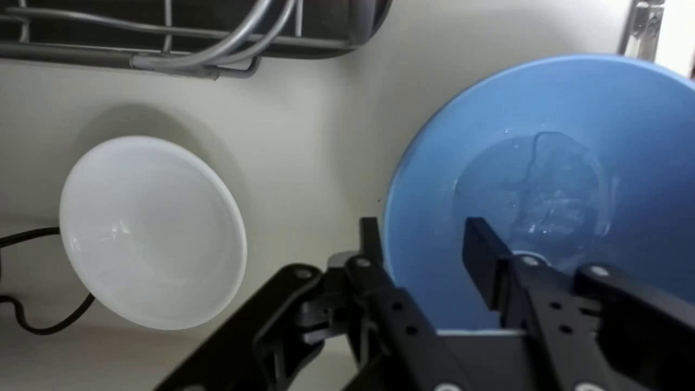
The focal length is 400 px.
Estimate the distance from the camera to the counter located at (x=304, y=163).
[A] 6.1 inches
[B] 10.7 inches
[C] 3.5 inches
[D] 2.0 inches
[B] 10.7 inches
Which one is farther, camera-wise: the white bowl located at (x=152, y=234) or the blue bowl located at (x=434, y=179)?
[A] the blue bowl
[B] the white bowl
[B] the white bowl
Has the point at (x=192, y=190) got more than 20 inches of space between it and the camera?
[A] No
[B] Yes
[A] No
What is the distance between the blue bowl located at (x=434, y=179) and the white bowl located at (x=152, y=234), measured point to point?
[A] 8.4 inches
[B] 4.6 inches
[A] 8.4 inches
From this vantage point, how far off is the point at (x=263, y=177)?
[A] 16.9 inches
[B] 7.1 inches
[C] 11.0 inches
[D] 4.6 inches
[C] 11.0 inches
